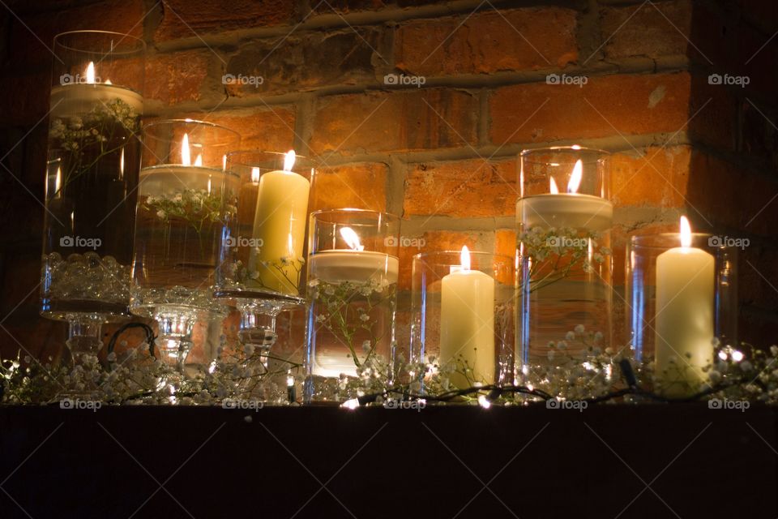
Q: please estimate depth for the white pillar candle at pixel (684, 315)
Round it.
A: About 131 cm.
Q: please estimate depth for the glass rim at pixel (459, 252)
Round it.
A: About 147 cm.
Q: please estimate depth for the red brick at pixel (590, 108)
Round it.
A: About 157 cm.
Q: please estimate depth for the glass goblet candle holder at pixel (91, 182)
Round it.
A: About 159 cm.
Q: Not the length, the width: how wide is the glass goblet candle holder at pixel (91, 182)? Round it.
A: Around 10 cm across.
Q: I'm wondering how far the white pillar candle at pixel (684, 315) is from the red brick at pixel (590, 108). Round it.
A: Roughly 34 cm.
